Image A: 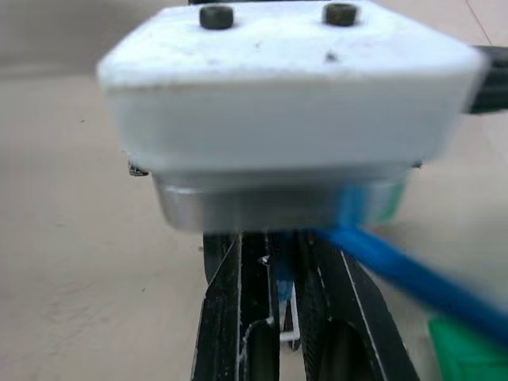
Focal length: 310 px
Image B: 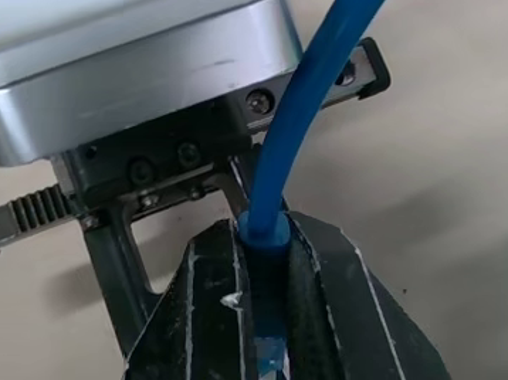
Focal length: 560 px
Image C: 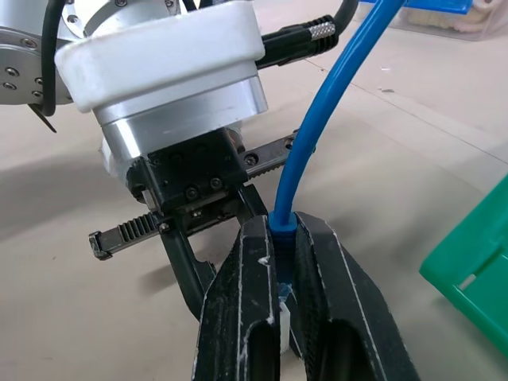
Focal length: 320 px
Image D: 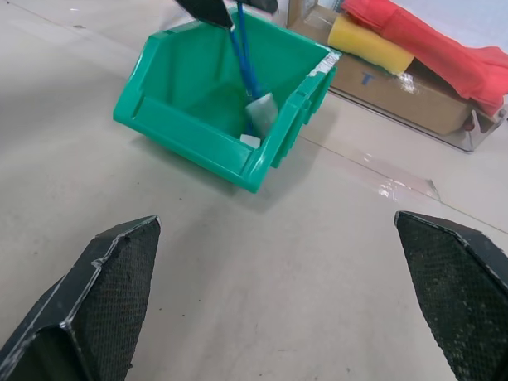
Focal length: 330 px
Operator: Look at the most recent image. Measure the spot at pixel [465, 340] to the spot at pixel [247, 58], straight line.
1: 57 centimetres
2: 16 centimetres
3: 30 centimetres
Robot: 3
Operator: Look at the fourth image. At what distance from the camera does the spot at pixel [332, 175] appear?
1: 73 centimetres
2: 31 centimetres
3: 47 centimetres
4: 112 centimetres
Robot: 2
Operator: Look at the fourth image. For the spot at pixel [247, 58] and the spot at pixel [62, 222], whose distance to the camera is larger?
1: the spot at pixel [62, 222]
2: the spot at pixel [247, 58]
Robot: 2
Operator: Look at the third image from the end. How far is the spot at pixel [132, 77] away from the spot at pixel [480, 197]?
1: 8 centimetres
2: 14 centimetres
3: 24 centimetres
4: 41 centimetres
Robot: 2
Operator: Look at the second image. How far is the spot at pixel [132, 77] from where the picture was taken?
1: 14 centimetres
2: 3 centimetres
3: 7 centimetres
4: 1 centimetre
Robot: 3
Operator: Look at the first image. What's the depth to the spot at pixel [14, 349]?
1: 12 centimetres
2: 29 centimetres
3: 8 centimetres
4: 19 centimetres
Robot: 1
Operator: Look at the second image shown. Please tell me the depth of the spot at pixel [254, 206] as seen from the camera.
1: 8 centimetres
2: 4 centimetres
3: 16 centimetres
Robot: 1
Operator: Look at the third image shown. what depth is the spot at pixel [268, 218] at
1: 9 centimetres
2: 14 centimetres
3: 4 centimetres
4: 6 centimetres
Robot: 1
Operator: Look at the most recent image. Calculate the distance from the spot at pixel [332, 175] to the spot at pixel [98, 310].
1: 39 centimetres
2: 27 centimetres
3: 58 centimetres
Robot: 2
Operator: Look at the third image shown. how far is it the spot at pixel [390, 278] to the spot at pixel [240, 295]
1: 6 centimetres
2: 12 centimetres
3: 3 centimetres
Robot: 2
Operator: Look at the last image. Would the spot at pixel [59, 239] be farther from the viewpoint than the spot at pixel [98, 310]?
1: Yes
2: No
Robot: 1
